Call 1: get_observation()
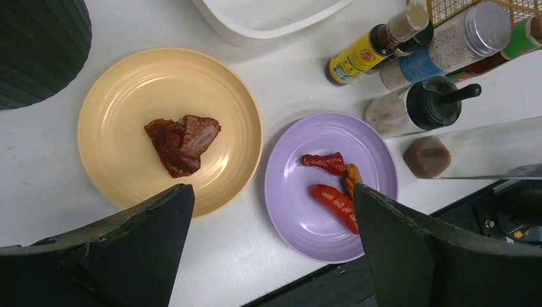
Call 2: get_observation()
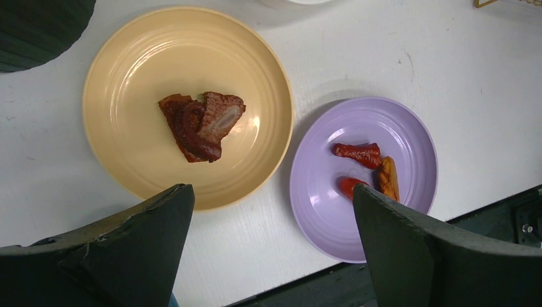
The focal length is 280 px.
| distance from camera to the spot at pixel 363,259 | 13 inches |
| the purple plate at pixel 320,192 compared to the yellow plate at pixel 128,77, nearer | the yellow plate |
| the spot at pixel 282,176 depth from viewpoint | 13 inches |
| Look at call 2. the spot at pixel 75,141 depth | 11 inches |
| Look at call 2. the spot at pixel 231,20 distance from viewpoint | 11 inches |
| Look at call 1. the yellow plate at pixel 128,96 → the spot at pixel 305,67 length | 9 inches |
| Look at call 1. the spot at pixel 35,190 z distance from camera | 12 inches |
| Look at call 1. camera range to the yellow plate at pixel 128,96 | 12 inches |
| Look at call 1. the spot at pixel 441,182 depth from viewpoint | 18 inches |
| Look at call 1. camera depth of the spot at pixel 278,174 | 14 inches |
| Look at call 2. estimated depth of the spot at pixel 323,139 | 13 inches |
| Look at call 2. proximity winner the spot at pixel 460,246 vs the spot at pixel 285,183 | the spot at pixel 460,246 |
